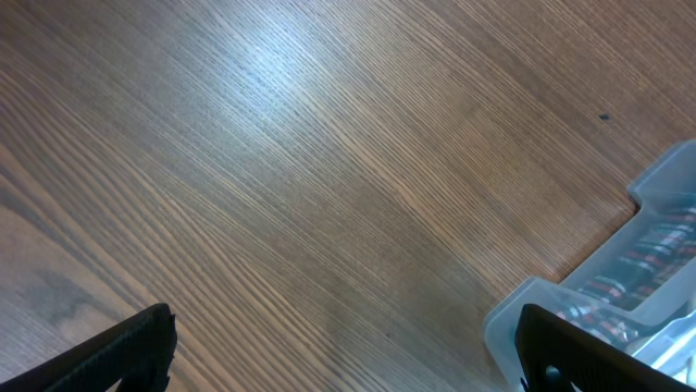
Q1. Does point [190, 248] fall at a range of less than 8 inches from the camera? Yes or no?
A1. no

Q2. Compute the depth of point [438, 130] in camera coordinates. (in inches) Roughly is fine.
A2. 11

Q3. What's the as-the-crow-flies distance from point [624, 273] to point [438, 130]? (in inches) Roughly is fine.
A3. 7

